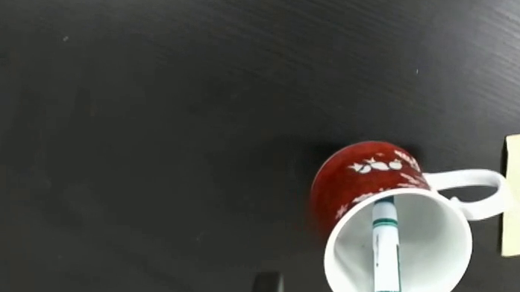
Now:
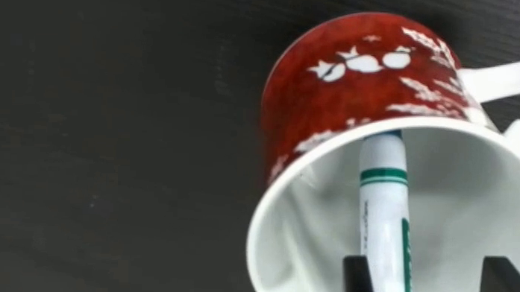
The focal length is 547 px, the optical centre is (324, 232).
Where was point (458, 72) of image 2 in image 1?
[422, 174]
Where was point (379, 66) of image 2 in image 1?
[387, 167]
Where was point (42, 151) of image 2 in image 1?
[178, 204]
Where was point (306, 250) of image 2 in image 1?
[342, 267]
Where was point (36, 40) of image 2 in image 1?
[196, 141]
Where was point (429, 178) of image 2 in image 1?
[406, 233]
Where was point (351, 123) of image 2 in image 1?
[381, 190]
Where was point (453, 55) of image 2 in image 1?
[419, 166]
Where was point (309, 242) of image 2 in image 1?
[341, 260]
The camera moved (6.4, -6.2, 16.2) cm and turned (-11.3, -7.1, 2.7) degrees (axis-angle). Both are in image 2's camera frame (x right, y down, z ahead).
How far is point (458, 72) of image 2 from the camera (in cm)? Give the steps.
Same point in image 1: (422, 174)
Lens distortion: small
With the camera's turn undone = (422, 174) rotated by (11.3, 7.1, -2.7) degrees = (494, 51)
Shift in x = 494 − 458 = 36 px
Pixels from centre = 494 − 324 = 170 px
Depth = (focal length × move right − pixels from centre × move ahead) / shift = (547 × 6.4 − 170 × 16.2) / 36 = (3500.8 − 2754) / 36 = 746.8 / 36 = 20.7 cm
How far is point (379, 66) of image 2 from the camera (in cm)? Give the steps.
Same point in image 1: (387, 167)
Lens distortion: small
With the camera's turn undone = (387, 167) rotated by (11.3, 7.1, -2.7) degrees = (456, 46)
Shift in x = 456 − 379 = 77 px
Pixels from centre = 456 − 324 = 132 px
Depth = (focal length × move right − pixels from centre × move ahead) / shift = (547 × 6.4 − 132 × 16.2) / 77 = (3500.8 − 2138.4) / 77 = 1362.4 / 77 = 17.7 cm
